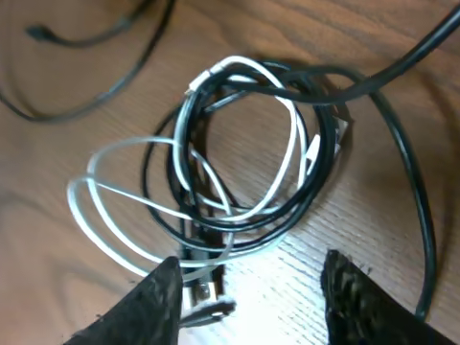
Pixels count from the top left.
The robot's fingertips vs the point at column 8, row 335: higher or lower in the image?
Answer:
In the image, the robot's fingertips appear higher than the point at column 8, row 335.
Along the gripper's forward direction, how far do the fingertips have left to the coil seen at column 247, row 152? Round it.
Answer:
The coil seen at column 247, row 152: 4 in.
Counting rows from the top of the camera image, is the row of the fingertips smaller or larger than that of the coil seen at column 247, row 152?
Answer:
The row number is larger for the fingertips.
